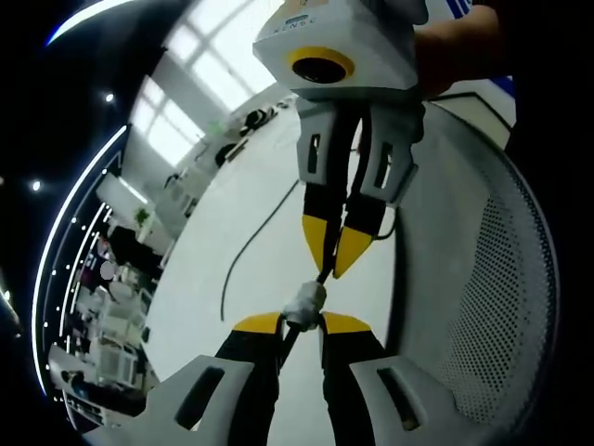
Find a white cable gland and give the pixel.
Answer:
(305, 301)

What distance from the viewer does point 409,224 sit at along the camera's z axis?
0.321 meters

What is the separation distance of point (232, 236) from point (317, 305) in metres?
0.607

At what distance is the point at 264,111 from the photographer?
1.318 meters

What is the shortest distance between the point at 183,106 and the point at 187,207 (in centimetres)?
163.6

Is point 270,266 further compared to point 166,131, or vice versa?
point 166,131

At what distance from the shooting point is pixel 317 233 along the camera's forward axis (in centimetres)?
13.5

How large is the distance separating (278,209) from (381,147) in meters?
0.512

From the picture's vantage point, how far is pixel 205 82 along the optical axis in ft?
6.259

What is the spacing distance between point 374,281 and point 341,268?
0.219 m

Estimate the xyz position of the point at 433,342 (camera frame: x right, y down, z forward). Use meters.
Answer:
(0.191, 0.168, 0.193)

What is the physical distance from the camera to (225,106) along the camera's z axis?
2231 millimetres

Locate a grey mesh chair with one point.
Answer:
(483,280)

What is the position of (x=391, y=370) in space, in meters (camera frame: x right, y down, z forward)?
(0.031, 0.049, 0.047)

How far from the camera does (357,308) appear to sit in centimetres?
30.2

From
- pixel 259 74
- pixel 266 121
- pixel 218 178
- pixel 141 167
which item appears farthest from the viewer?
pixel 141 167

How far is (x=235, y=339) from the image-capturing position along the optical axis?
0.069 metres

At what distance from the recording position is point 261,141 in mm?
1136

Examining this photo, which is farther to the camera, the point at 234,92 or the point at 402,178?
the point at 234,92
